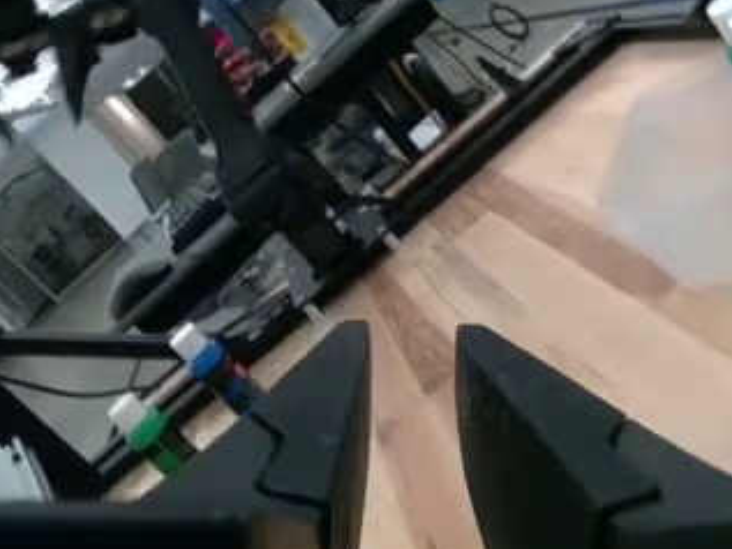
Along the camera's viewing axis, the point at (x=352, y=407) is 7.8 cm out.
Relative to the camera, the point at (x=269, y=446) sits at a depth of 6.9 cm.
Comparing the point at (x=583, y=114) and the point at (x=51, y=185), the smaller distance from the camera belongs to the point at (x=583, y=114).
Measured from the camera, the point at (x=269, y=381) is 71.9 cm away.
